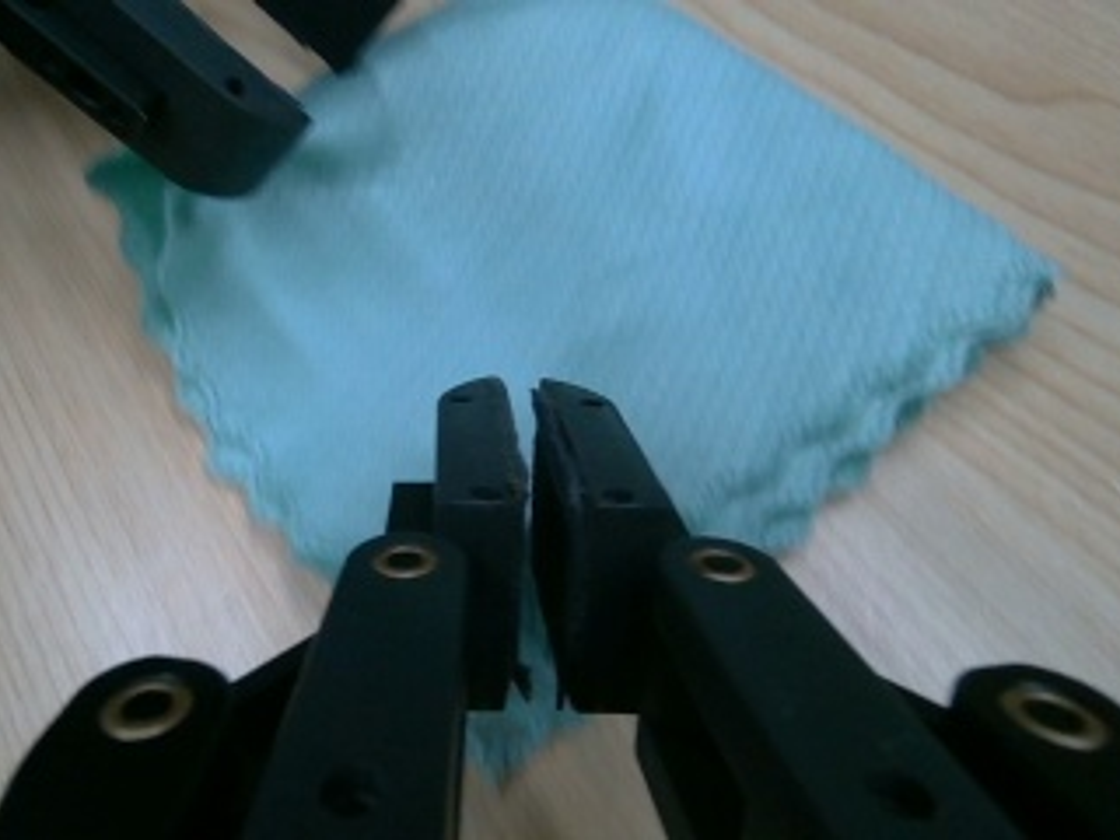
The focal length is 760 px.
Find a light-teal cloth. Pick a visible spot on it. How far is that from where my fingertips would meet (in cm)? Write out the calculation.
Where the fingertips would meet: pixel (517, 464), depth ≈ 11.2 cm
Light-teal cloth: pixel (568, 204), depth ≈ 14.7 cm
Ahead = object depth - fingertip depth = 14.7 - 11.2 = 3.5 cm
Right of the fingertips ≈ 1.3 cm
Down from the fingertips ≈ -4.8 cm
Total distance = √(ahead² + right² + down²) = √(3.5² + 1.3² + (-4.8)²) = 6.1 cm
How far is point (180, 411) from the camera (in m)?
0.136
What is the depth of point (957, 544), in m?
0.112
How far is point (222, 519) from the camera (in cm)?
12.6
